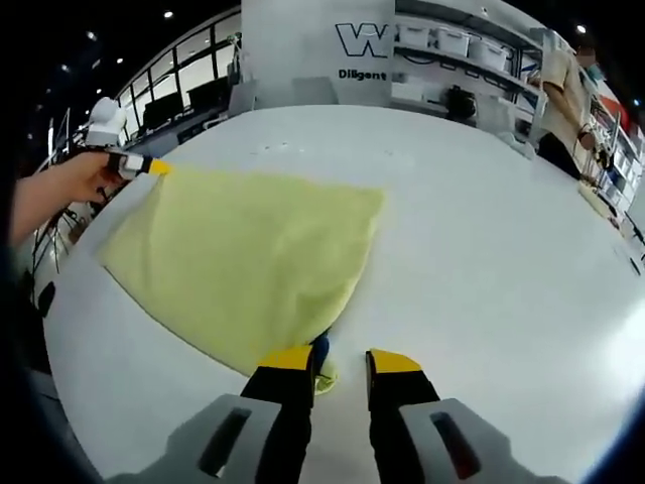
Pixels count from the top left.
(1) Range to the spot at <238, 112>? Report lengths in m.
Solution: 1.563
(2) what is distance of the spot at <412, 158> to the camera
Report lengths in m.
Solution: 0.314
(3) does the spot at <246, 243> sit further than 0.07 metres away from the lens
True or false?
Solution: true
(4) What's the distance from my viewpoint to the spot at <323, 153>? Report lengths in m.
Solution: 0.323
(5) So which is further, the spot at <326, 242> or the spot at <314, 146>?
Solution: spot at <314, 146>
(6) How far from the camera would you say the spot at <366, 293> is? Report lengths in m.
Solution: 0.148
